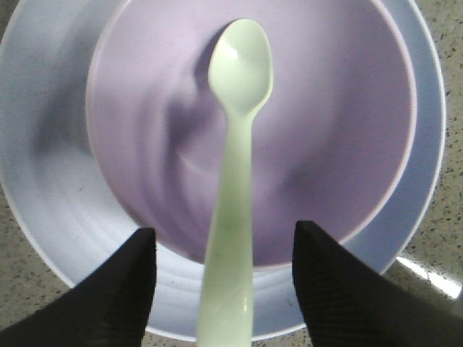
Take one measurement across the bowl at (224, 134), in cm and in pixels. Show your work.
Real size ≈ 13.4 cm
Opposite edges: (89, 134), (413, 134)
Size in the image = 413 − 89 = 324 px
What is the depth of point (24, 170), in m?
0.166
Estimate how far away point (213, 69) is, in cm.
16.9
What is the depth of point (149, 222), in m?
0.148
